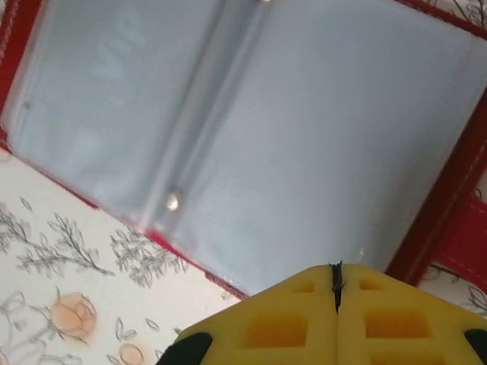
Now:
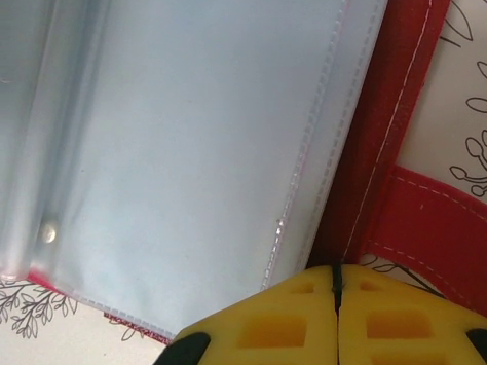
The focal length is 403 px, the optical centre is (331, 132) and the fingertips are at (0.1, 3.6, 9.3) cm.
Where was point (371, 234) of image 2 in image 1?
[443, 248]
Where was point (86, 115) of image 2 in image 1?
[224, 114]
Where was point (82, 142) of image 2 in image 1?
[216, 134]
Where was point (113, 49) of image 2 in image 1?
[257, 65]
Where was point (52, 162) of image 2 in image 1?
[187, 147]
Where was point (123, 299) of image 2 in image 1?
[230, 267]
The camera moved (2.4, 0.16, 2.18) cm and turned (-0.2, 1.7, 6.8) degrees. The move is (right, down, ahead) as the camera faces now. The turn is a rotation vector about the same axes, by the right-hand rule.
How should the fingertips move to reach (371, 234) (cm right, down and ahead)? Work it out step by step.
Match in image 1: (443, 248)
Lens distortion: small
With the camera's turn undone = (443, 248) rotated by (0.2, -1.7, -6.8) degrees = (443, 232)
Shift in x = 443 - 371 = 72 px
Pixels from centre = 443 - 331 = 112 px
Depth = (focal length · move right - pixels from centre · move ahead) / shift = (403 · 2.4 - 112 · 2.18) / 72 = (967.2 - 244.16) / 72 = 723.04 / 72 = 10.0 cm
Right of the camera = (x - centre x) · depth / focal length = (371 - 331) · 10.0 / 403 = 1.0 cm
Down from the camera = (y - centre y) · depth / focal length = (234 - 132) · 10.0 / 403 = 2.5 cm
From the fingertips = (right, down, depth) - fingertips = (1.0, 2.5, 10.0) - (0.1, 3.6, 9.3) = (0.9, -1.1, 0.7) cm
Is that point where the fingertips would close? maybe
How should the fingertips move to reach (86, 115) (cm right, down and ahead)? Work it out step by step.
Match in image 1: (224, 114)
Lens distortion: small
With the camera's turn undone = (224, 114) rotated by (0.2, -1.7, -6.8) degrees = (210, 126)
Shift in x = 210 - 86 = 124 px
Pixels from centre = 210 - 331 = -121 px
Depth = (focal length · move right - pixels from centre · move ahead) / shift = (403 · 2.4 - (-121) · 2.18) / 124 = (967.2 - (-263.78)) / 124 = 1230.98 / 124 = 9.9 cm
Right of the camera = (x - centre x) · depth / focal length = (86 - 331) · 9.9 / 403 = -6.0 cm
Down from the camera = (y - centre y) · depth / focal length = (115 - 132) · 9.9 / 403 = -0.4 cm
From the fingertips = (right, down, depth) - fingertips = (-6.0, -0.4, 9.9) - (0.1, 3.6, 9.3) = (-6.1, -4.0, 0.6) cm
Is that point where the fingertips would close? no
